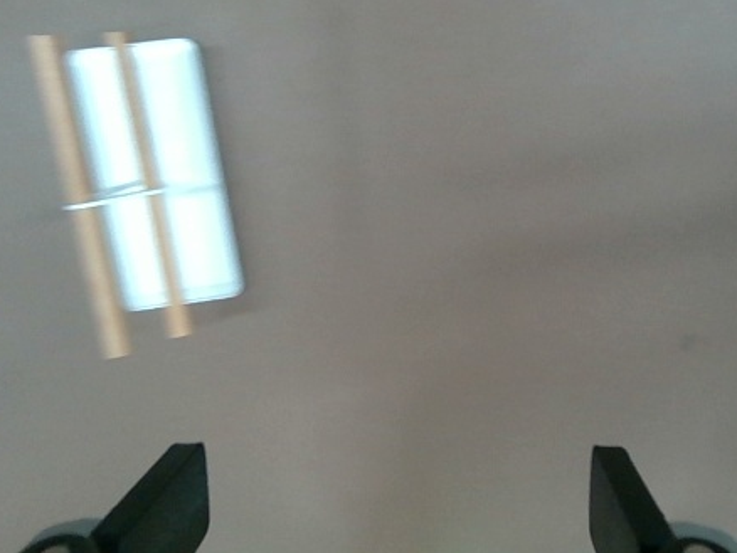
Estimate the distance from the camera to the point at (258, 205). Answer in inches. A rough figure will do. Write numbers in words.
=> twenty-five inches
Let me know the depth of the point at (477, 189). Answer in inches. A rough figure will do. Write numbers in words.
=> twenty-five inches
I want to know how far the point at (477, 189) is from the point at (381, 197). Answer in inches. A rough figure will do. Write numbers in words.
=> four inches
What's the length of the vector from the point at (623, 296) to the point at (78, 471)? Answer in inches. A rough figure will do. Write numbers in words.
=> twenty-three inches
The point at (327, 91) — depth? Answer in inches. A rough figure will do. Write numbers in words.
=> twenty-four inches
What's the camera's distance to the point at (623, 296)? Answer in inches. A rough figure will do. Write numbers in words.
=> twenty-six inches
